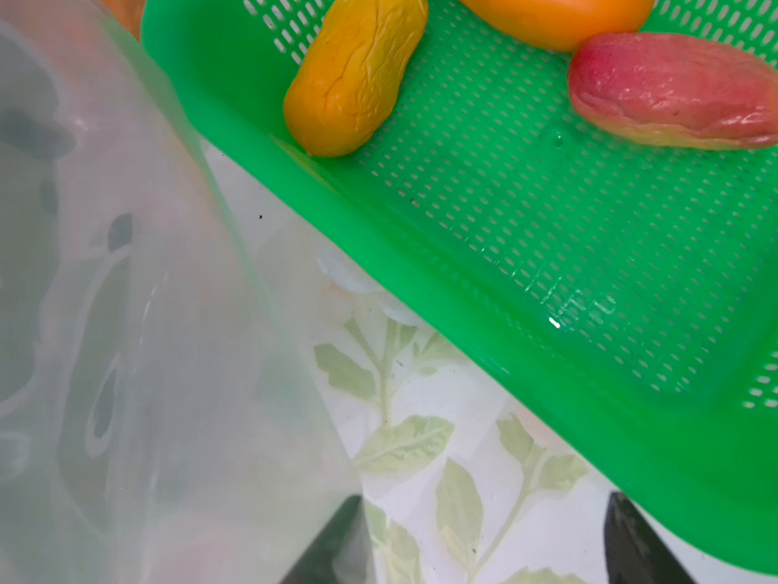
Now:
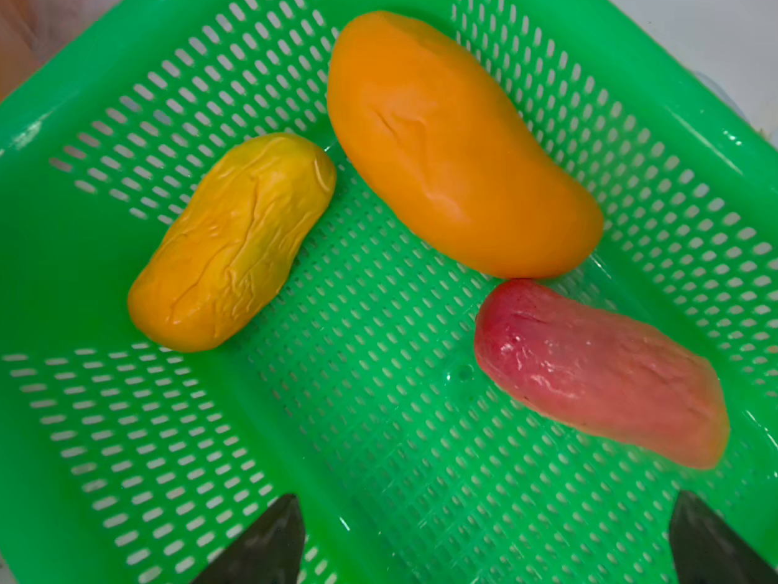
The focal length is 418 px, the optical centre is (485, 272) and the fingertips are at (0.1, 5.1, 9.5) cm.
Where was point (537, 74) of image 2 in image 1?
out of view
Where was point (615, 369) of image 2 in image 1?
[694, 60]
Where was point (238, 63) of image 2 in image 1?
out of view
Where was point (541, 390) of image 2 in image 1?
[635, 100]
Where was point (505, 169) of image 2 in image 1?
out of view
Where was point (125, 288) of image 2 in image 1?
[281, 97]
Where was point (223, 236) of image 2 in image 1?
[357, 38]
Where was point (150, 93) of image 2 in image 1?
out of view
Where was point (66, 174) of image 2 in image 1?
out of view
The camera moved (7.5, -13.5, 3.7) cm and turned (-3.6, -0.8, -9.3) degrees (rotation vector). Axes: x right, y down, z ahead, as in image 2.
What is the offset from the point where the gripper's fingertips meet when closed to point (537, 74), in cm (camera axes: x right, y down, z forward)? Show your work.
Match in image 1: out of view, so can't triangulate
Estimated depth ~ 17.7 cm
Right of the camera ~ 2.2 cm
Down from the camera ~ -7.8 cm
Offset = (right, down, depth) - fingertips = (2.2, -7.8, 17.7) - (0.1, 5.1, 9.5) = (2.1, -12.9, 8.2) cm
Between the fingers? no
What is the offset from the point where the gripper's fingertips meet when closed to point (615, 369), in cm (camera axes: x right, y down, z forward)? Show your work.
Match in image 1: (694, 60)
Lens distortion: small, but non-square pixels can throw off triangulation
Estimated depth ~ 17.3 cm
Right of the camera ~ 5.4 cm
Down from the camera ~ 3.7 cm
Offset = (right, down, depth) - fingertips = (5.4, 3.7, 17.3) - (0.1, 5.1, 9.5) = (5.3, -1.4, 7.8) cm
Between the fingers? no
